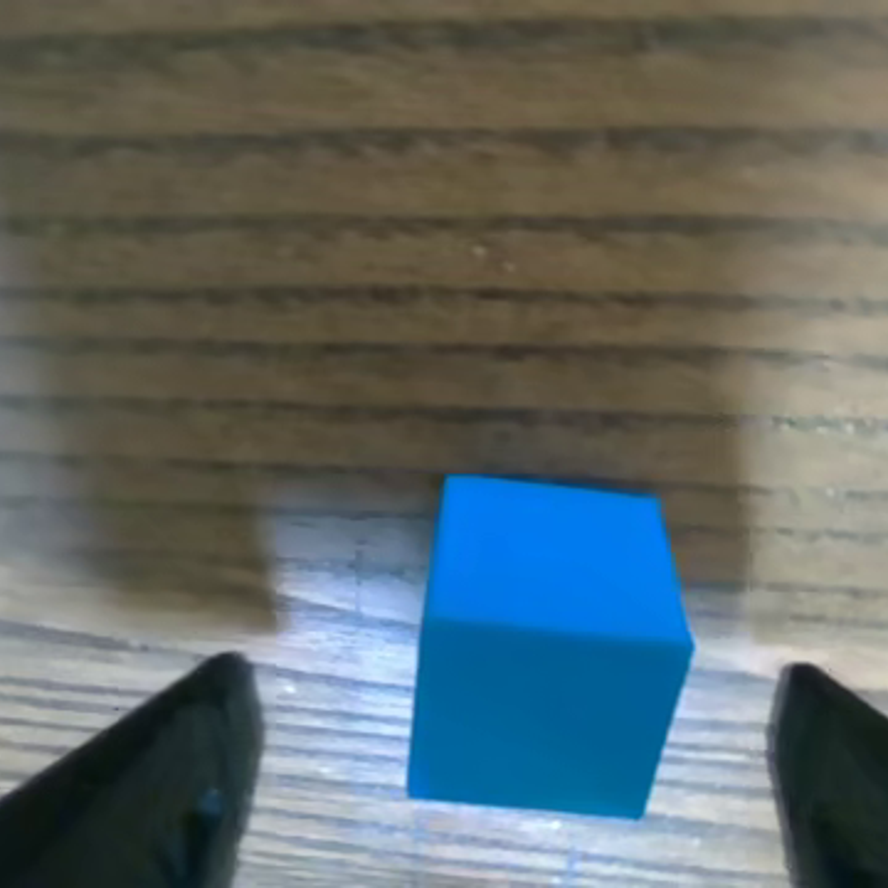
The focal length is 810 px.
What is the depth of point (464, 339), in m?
0.090
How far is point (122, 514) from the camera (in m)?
0.100
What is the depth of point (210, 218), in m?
0.084
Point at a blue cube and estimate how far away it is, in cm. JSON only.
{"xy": [553, 630], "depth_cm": 7.5}
